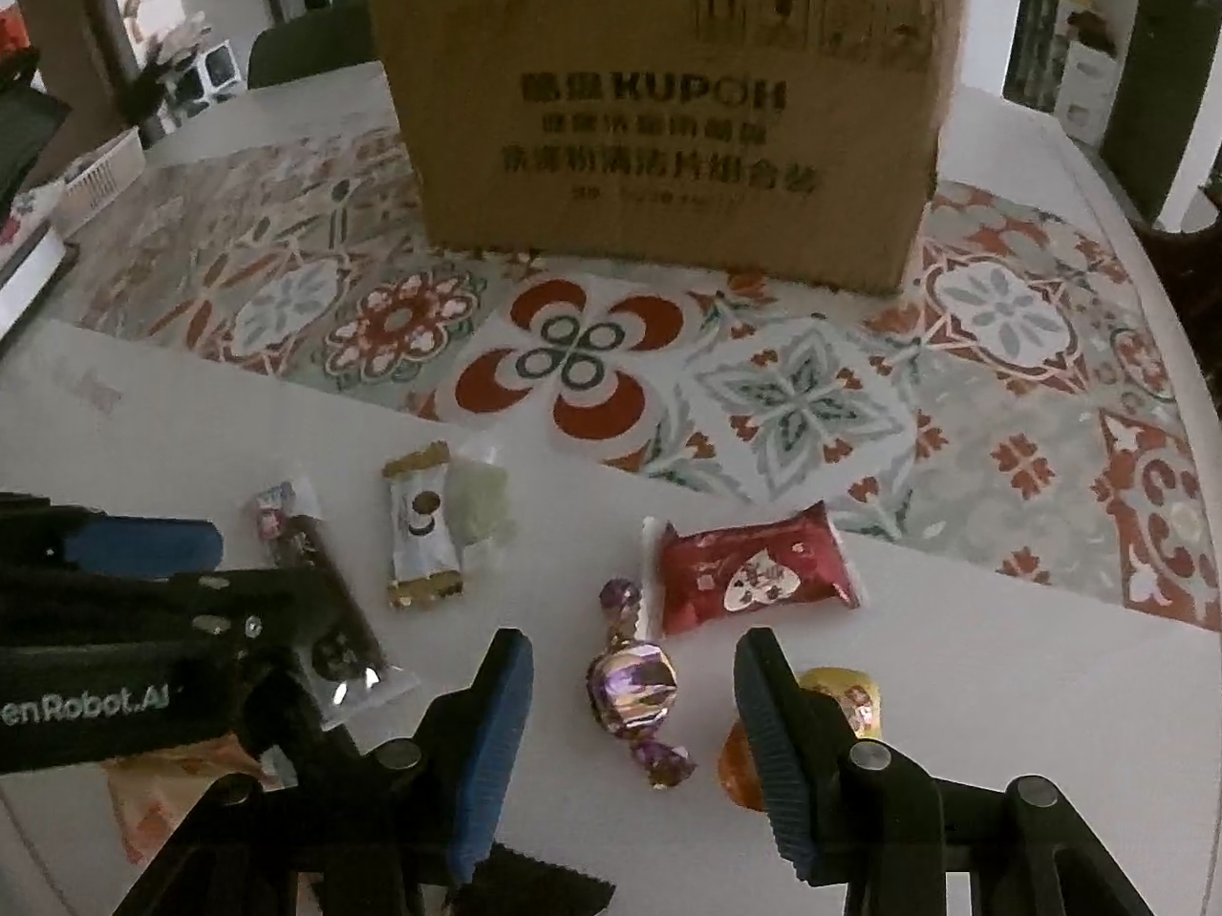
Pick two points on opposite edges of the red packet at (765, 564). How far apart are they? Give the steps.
Real size ≈ 5.4 cm
Opposite edges: (652, 582), (843, 553)
Size in the image = √((843 - 652)² + (582 - 553)²) = 193 px
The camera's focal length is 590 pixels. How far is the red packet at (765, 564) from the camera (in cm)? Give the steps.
Distance from the camera = focal length × real size / size in the image = 590 × 5.4 / 193 = 16.5 cm
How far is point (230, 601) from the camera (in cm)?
9.8
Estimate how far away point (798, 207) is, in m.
0.21
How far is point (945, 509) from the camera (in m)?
0.18
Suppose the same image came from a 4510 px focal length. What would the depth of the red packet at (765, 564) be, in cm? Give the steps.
Distance from the camera = focal length × real size / size in the image = 4510 × 5.4 / 193 = 126.2 cm
